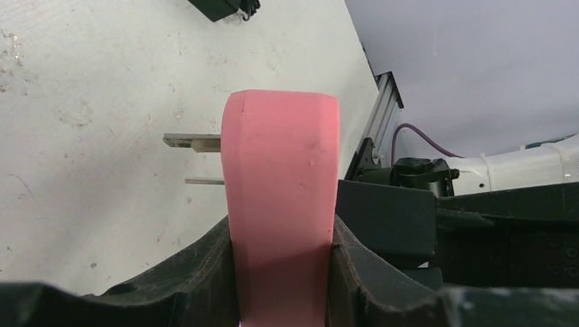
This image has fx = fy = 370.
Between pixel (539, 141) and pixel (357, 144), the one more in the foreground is pixel (357, 144).
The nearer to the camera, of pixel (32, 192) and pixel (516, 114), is pixel (32, 192).
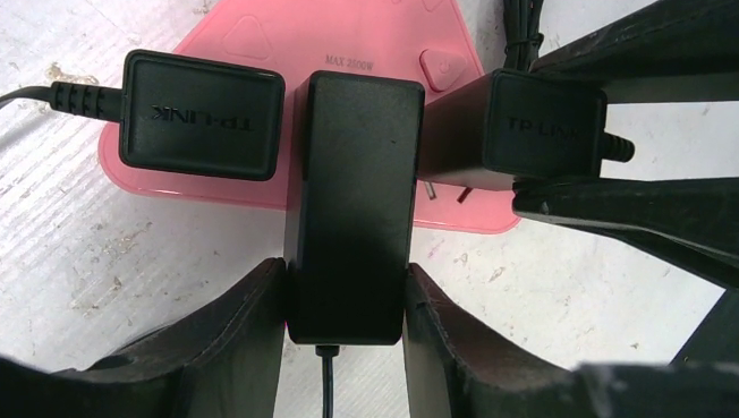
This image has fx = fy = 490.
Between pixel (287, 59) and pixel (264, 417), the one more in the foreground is pixel (264, 417).
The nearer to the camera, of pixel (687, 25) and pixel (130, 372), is pixel (130, 372).
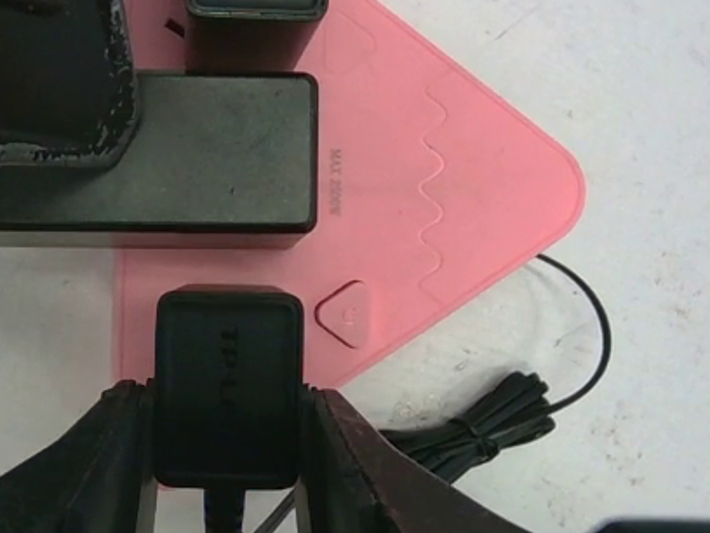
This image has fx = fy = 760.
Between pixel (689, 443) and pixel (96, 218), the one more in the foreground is pixel (96, 218).
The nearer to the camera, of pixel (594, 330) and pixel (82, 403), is pixel (82, 403).
